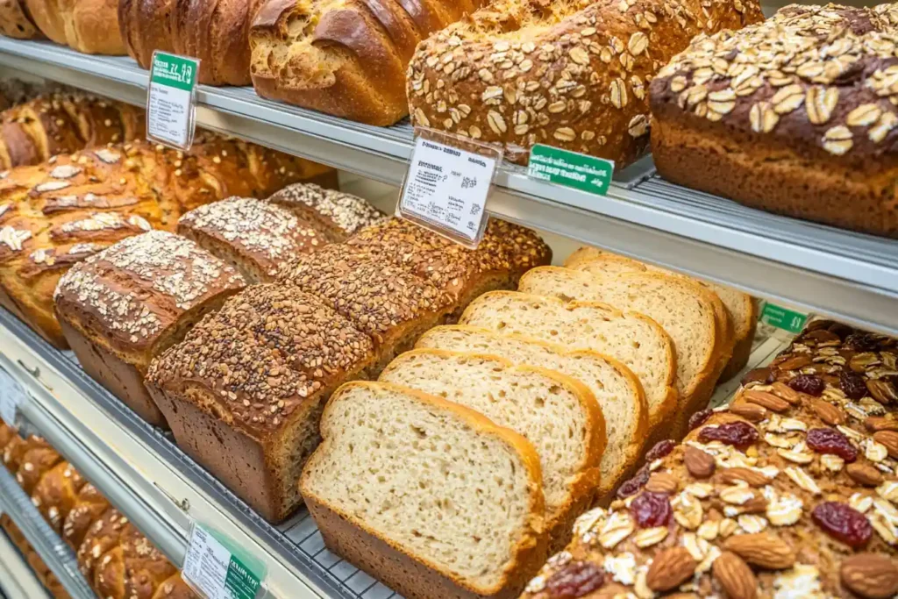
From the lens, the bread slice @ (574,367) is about 20.2 inches away.
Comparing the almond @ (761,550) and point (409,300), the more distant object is point (409,300).
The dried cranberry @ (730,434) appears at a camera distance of 16.2 inches.
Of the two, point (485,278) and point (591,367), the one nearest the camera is point (591,367).
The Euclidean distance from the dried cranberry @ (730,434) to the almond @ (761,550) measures 2.2 inches.
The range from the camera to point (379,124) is 22.1 inches.
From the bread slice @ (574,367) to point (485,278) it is 4.2 inches.
